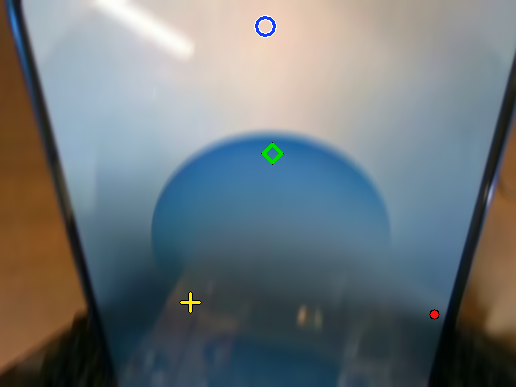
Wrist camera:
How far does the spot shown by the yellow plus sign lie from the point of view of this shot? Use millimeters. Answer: approx. 82 millimeters
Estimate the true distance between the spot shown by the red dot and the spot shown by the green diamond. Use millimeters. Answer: approx. 47 millimeters
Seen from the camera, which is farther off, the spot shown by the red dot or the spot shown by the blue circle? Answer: the spot shown by the red dot
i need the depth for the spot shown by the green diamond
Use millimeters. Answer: approx. 69 millimeters
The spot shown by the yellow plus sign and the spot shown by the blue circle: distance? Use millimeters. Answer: approx. 53 millimeters
